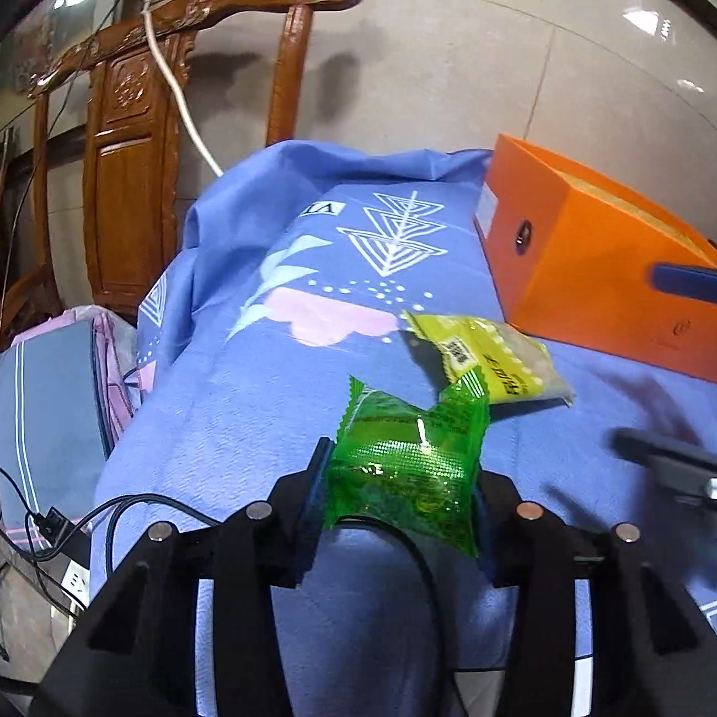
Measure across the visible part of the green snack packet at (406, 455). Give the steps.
Physical span ≈ 4.3 cm
Edges: (334, 449), (477, 462)
Span in pixels = √((477 − 334)² + (462 − 449)²) = 144 px
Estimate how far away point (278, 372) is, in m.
0.18
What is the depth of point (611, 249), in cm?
17.8
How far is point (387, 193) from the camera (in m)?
0.40
